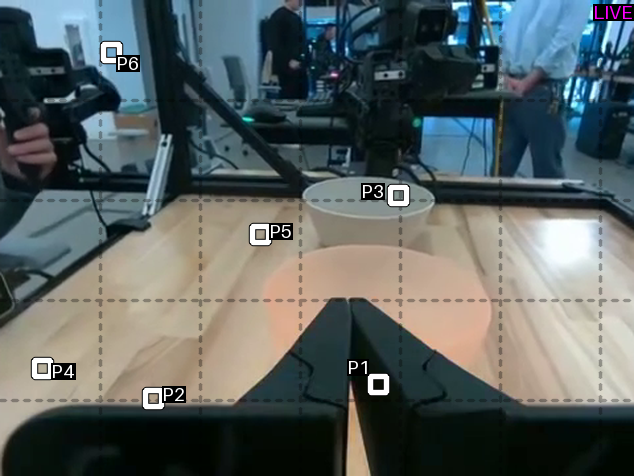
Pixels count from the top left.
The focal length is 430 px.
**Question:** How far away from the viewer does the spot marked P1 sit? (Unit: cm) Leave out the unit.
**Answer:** 7.6

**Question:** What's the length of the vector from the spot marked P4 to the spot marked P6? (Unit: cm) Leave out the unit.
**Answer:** 498.5

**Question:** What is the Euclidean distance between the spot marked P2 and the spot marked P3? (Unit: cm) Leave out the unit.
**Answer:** 40.1

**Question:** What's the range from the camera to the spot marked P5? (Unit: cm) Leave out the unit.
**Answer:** 60.7

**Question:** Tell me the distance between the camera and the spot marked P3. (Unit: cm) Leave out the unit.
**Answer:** 59.2

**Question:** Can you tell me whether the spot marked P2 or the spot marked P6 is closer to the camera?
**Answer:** spot marked P2

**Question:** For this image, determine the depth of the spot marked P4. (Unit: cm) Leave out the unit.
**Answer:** 34.9

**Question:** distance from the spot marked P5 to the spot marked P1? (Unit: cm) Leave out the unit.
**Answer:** 53.9

